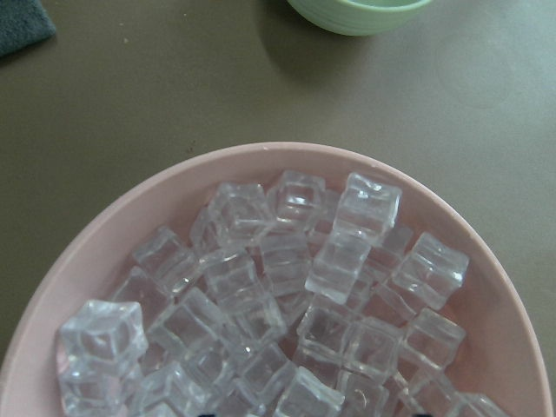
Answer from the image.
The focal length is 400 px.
Find any ice and give the pixel. Answer in JSON.
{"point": [286, 286]}
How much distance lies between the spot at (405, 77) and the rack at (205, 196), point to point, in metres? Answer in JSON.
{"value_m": null}
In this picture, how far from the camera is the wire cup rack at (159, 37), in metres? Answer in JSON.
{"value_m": null}
